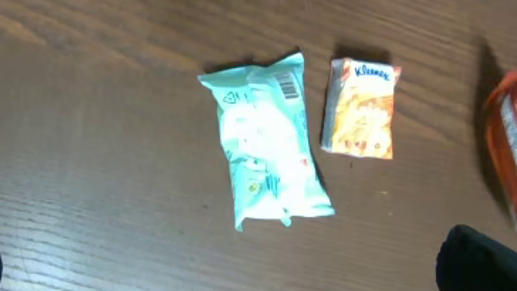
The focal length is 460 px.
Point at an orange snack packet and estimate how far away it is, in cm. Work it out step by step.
Location: (357, 135)
Edge pixels: (356, 155), (368, 63)
Apparent size = √((368 − 356)² + (155 − 63)²) = 93 px
Real size ≈ 7.0 cm
Distance = focal length × real size / apparent size = 460 × 7.0 / 93 = 34.6 cm
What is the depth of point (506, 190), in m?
0.354
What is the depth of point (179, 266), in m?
0.352
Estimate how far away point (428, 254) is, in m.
0.388
